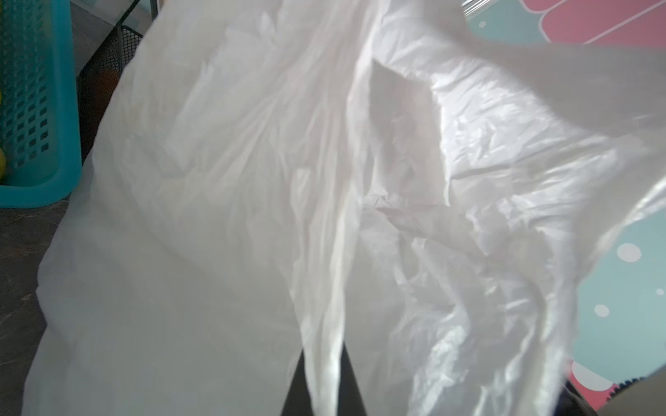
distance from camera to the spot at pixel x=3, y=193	17 cm
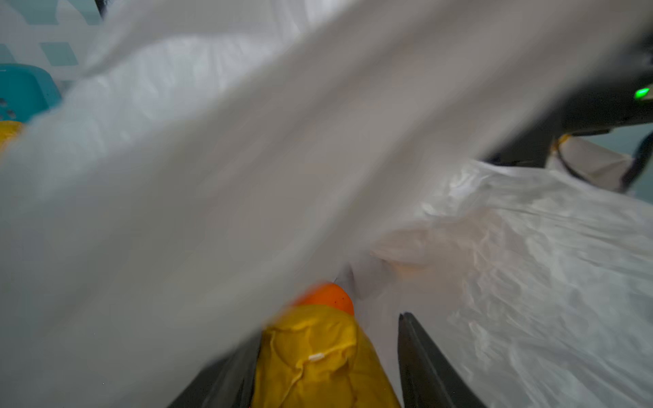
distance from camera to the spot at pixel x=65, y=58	35 cm
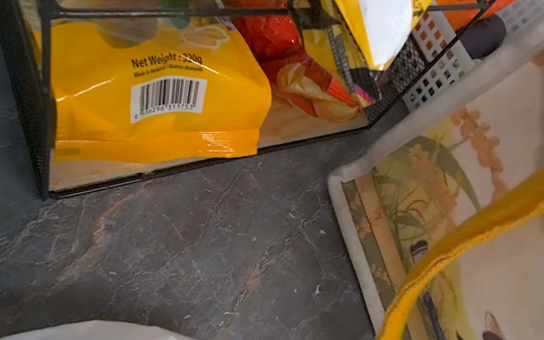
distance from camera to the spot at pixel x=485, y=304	25 cm
